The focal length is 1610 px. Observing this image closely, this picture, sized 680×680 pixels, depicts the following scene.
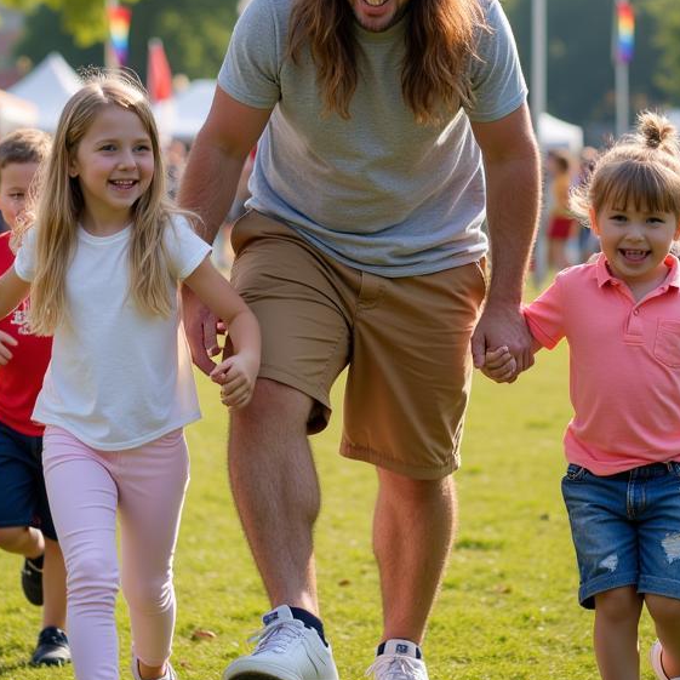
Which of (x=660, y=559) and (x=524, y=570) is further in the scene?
(x=524, y=570)

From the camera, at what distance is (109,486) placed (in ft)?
14.2

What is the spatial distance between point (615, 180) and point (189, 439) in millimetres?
6460

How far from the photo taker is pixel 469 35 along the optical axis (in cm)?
452

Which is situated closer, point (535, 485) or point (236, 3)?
point (535, 485)

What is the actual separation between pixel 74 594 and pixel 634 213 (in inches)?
72.4

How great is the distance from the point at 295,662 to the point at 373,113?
154 cm

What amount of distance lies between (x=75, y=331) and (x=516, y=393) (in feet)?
30.2

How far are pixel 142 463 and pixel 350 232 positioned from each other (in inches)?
36.1

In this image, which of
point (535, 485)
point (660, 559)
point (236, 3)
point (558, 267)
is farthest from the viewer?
point (236, 3)

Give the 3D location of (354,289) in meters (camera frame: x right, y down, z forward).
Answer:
(0.04, -0.15, 4.66)

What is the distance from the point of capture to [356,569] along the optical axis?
273 inches

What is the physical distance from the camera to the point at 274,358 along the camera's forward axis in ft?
14.6

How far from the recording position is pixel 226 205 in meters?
4.67

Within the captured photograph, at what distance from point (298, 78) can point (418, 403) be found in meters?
1.00

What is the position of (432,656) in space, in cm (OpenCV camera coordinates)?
(31, 106, 548)

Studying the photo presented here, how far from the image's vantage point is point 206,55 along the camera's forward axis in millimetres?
67798

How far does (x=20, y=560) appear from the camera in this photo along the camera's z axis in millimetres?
7004

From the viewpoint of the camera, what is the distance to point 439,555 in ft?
16.0

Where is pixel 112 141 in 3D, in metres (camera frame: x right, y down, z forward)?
(-0.63, -0.55, 4.41)

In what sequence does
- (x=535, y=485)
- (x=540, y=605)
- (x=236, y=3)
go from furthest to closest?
1. (x=236, y=3)
2. (x=535, y=485)
3. (x=540, y=605)

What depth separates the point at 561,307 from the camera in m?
4.61

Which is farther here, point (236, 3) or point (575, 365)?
point (236, 3)
